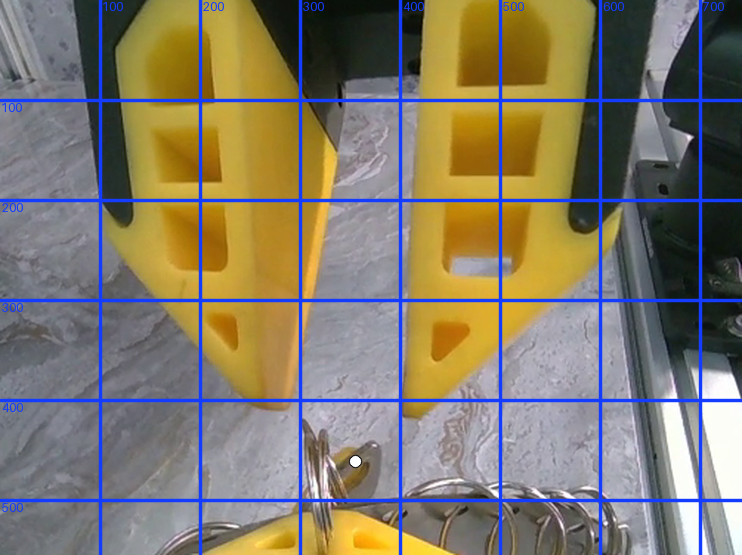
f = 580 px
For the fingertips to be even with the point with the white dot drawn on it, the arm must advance 14.5 centimetres.
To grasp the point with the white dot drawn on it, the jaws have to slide right.
